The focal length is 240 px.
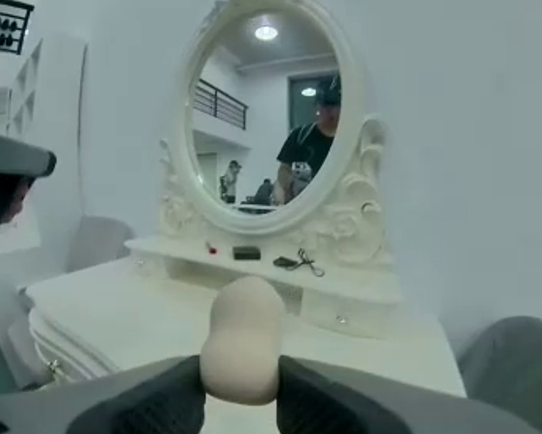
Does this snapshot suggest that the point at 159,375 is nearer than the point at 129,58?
Yes

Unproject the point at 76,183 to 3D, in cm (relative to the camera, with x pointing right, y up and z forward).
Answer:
(-104.3, 21.0, 103.7)

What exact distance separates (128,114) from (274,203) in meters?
0.722

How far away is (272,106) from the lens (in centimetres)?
60.7

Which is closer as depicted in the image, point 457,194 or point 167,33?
point 457,194

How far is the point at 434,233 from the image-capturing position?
46.1 cm

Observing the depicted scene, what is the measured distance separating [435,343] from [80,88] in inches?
70.01

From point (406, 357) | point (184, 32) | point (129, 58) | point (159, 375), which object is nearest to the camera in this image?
point (159, 375)

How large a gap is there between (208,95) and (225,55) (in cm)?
12.8

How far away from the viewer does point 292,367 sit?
9.0 centimetres

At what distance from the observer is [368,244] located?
499 mm

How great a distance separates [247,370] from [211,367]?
1.6cm

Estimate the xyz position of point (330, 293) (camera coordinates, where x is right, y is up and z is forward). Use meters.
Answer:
(0.111, -0.137, 0.416)

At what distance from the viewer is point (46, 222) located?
891 millimetres

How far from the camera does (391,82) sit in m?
0.460

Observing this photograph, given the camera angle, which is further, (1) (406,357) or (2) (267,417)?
(1) (406,357)

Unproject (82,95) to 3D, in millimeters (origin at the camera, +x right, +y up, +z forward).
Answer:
(-1008, 709, 1008)

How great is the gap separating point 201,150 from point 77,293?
54.3 cm

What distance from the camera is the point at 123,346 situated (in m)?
0.317

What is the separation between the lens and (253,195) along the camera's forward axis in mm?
649

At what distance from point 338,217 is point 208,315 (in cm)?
35.2

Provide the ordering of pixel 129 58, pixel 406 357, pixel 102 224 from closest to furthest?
pixel 406 357 < pixel 129 58 < pixel 102 224

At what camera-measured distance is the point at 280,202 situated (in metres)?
0.614
